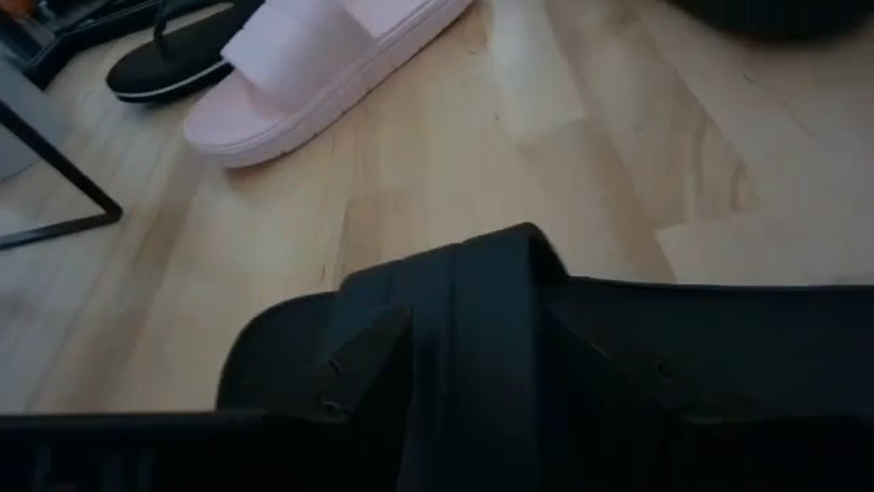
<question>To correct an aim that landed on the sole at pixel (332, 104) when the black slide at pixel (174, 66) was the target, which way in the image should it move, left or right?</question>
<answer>left</answer>
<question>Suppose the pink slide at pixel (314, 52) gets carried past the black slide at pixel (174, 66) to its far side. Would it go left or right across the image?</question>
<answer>left</answer>
